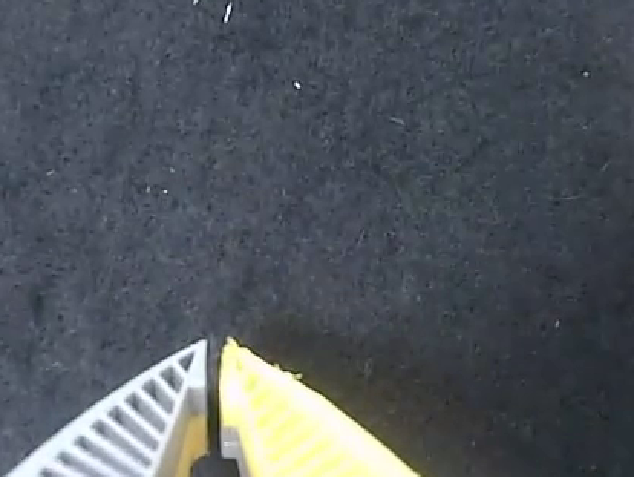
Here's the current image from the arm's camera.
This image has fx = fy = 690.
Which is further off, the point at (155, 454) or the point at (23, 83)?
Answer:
the point at (23, 83)
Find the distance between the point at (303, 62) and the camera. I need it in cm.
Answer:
16.1 centimeters
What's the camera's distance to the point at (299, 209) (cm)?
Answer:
15.4 centimeters
